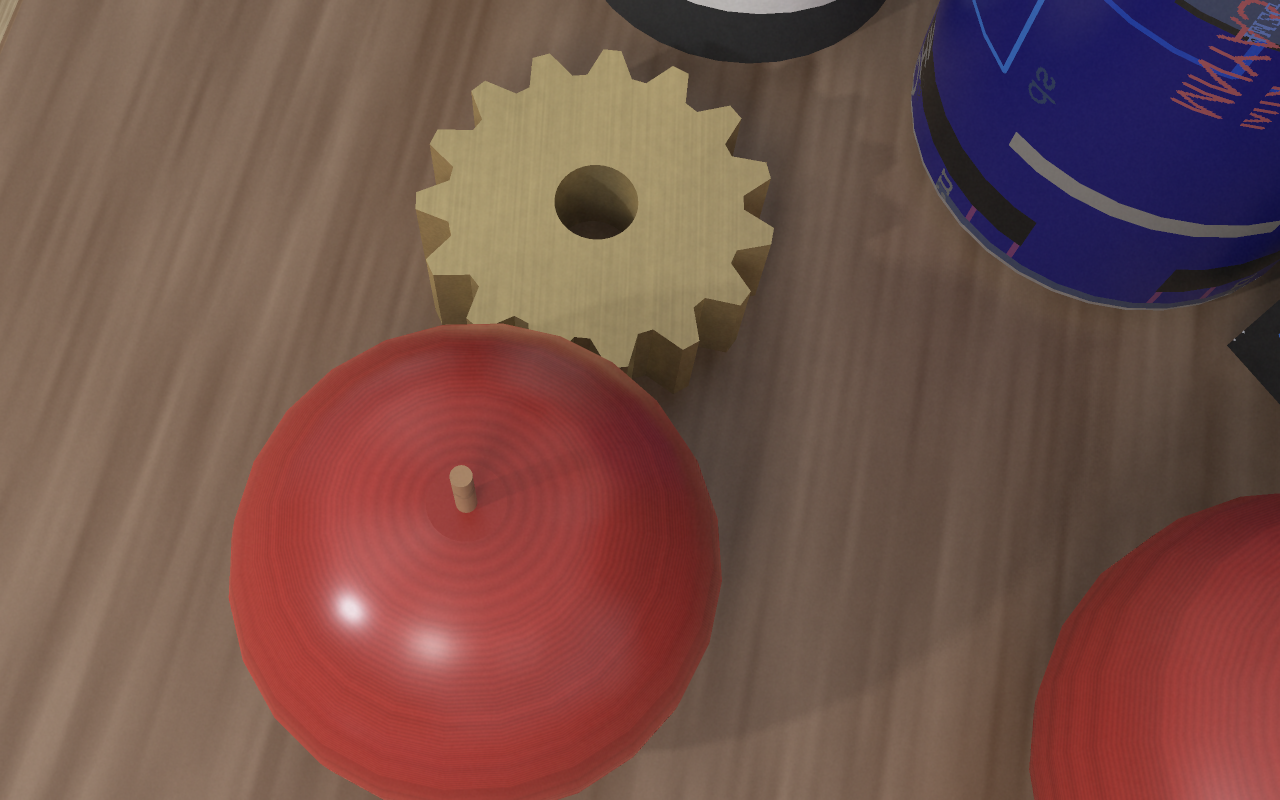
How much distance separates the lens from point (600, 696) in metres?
0.168

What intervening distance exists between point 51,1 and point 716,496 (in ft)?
0.486

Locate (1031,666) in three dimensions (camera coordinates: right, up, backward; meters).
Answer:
(0.061, -0.042, -0.222)

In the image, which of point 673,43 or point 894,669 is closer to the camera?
point 894,669

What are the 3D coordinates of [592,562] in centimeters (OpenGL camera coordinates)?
(-0.6, -1.9, -16.6)

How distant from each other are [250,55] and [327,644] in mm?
130

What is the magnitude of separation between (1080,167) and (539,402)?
3.63 inches

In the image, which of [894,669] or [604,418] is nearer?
[604,418]

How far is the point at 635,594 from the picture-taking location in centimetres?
16.8

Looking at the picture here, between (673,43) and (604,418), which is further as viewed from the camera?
(673,43)

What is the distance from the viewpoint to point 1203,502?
233 mm

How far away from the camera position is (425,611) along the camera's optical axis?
161 millimetres

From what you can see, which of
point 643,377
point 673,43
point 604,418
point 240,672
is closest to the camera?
point 604,418

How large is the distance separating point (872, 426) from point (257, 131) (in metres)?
0.117

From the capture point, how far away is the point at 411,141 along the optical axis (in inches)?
9.78

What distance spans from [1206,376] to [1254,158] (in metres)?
0.057

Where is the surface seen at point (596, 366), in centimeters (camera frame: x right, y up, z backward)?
(-0.6, 0.4, -18.3)

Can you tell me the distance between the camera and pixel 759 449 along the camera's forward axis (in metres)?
0.232

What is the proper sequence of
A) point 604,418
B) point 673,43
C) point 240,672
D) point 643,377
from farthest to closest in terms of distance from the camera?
point 673,43
point 643,377
point 240,672
point 604,418

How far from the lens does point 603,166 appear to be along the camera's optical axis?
0.745ft

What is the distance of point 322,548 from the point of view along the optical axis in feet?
0.542

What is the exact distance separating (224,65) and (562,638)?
0.139m

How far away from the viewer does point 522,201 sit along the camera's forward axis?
224mm
